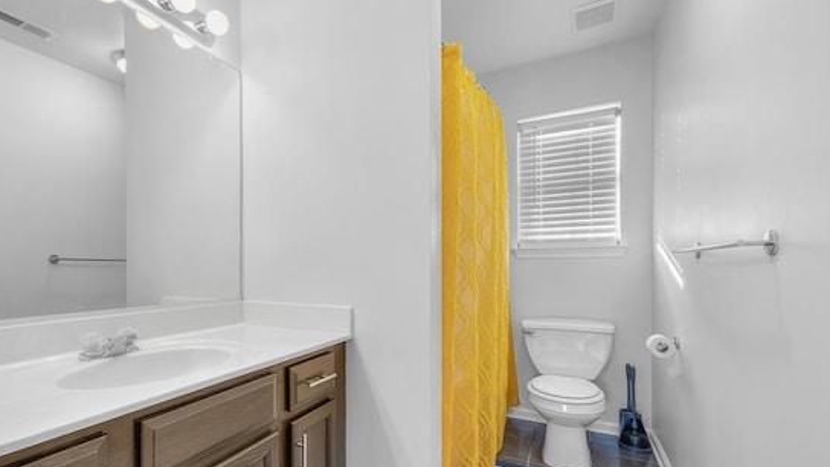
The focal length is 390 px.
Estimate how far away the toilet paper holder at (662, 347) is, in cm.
176.6
